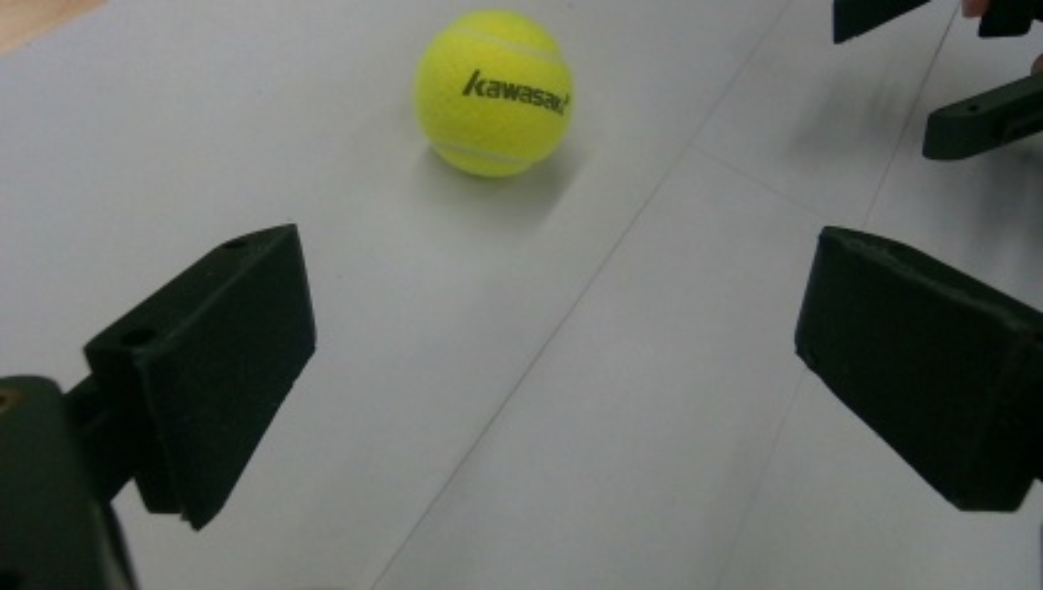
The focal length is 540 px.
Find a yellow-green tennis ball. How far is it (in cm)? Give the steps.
Pixel: (493, 77)
Endpoints: (423, 129), (561, 59)
Size in pixels = √((561 − 423)² + (129 − 59)²) = 155 px
Real size ≈ 6.1 cm
Depth = focal length × real size ÷ size in pixels = 540 × 6.1 ÷ 155 = 21.3 cm
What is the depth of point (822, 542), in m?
0.186
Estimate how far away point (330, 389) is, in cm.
19.4
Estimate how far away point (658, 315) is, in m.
0.224
